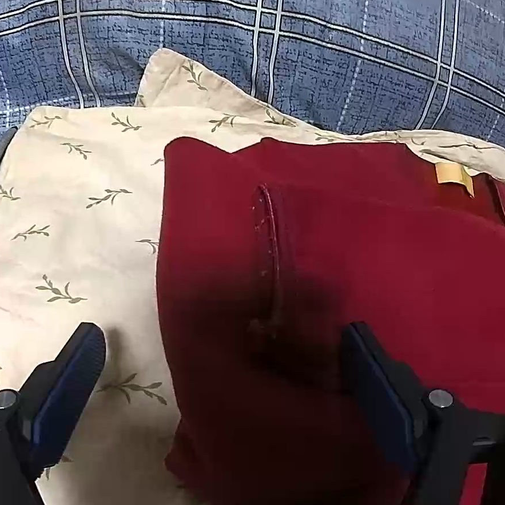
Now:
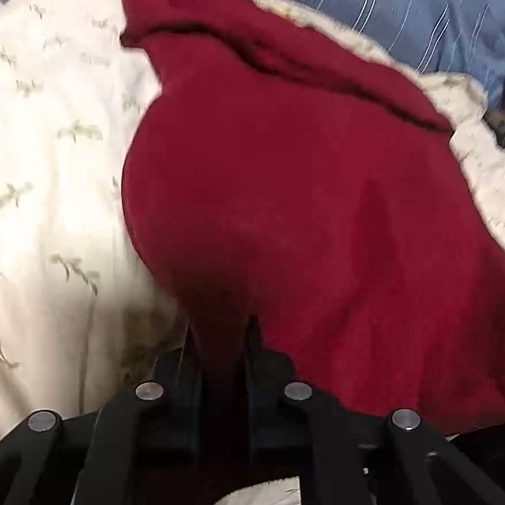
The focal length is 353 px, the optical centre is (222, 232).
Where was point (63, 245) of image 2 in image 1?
out of view
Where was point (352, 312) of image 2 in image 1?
out of view
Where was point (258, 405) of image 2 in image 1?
on the gripper
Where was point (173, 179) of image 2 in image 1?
out of view
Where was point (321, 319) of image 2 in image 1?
out of view
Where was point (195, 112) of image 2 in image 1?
out of view
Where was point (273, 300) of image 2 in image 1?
out of view
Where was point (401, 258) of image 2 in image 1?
out of view
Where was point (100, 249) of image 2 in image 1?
out of view
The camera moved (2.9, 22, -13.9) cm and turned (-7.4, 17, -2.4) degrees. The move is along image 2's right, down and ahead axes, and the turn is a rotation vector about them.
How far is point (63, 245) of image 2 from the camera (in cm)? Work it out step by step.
Same point in image 1: out of view, so can't triangulate
Depth: about 15.1 cm
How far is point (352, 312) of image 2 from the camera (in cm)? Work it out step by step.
Same point in image 1: out of view, so can't triangulate
Depth: about 15.9 cm
